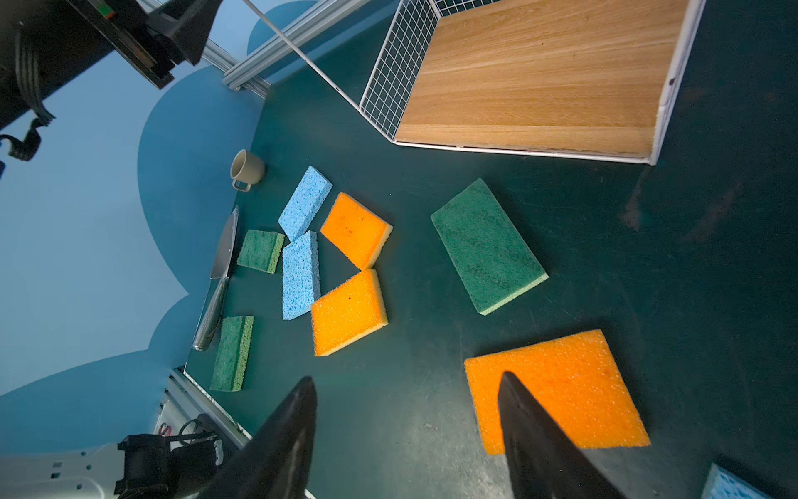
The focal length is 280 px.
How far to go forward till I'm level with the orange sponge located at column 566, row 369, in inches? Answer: roughly 3.6in
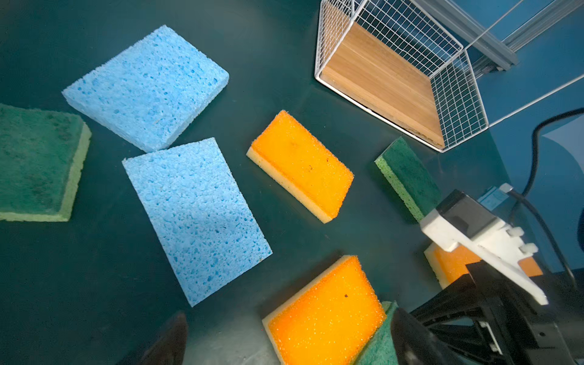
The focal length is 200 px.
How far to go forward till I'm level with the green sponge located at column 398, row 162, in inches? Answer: roughly 8.7in
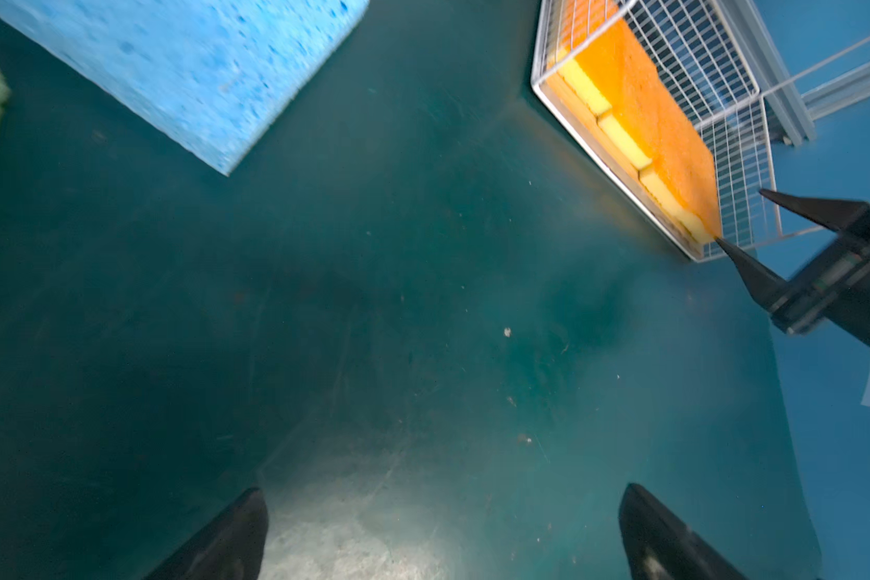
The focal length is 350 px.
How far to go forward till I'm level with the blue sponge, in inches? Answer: roughly 3.7in
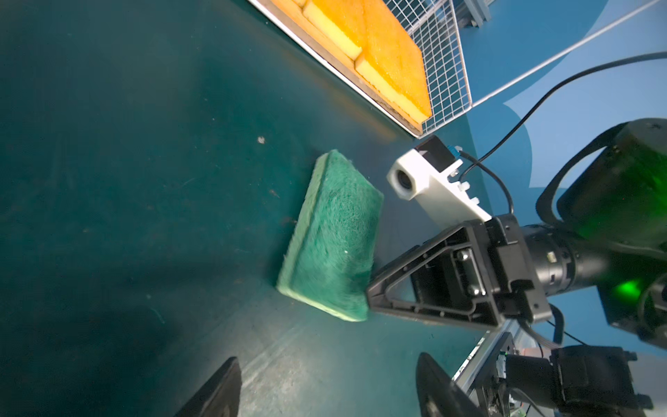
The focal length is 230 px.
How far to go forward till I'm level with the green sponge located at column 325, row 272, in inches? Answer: roughly 2.6in
